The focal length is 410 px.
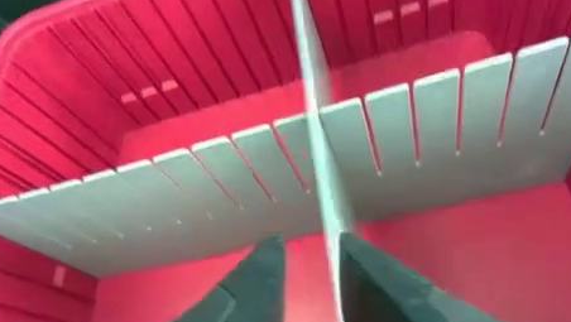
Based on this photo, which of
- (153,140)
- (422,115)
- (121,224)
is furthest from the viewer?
(153,140)

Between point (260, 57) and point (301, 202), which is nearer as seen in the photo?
point (301, 202)

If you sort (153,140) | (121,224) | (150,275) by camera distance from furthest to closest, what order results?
(153,140) > (150,275) > (121,224)

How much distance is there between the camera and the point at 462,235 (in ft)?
1.300

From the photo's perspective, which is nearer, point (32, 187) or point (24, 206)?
point (24, 206)

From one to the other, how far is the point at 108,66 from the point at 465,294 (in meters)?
0.472

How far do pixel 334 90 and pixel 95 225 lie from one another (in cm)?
32.6

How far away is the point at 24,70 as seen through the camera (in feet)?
1.496

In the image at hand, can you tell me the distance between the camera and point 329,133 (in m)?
0.289

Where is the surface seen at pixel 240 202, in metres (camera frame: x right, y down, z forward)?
(-0.040, 0.037, 0.360)

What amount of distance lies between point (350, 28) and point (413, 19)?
77 mm

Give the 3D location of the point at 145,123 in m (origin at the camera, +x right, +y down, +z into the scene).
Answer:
(-0.203, -0.054, 0.595)

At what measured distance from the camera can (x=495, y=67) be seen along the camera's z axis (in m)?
0.260

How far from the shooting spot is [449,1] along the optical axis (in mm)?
497

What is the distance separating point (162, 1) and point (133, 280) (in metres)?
0.316

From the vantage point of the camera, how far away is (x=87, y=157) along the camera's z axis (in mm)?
520

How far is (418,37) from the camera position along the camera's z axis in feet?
1.737

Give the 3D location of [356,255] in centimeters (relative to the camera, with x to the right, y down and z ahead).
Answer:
(1.5, 2.1, 8.8)

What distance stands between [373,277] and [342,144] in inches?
9.00

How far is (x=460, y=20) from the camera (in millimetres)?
516

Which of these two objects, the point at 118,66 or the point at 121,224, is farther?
the point at 118,66

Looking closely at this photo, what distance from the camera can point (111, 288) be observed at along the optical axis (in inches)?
18.40

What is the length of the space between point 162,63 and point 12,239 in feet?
0.863
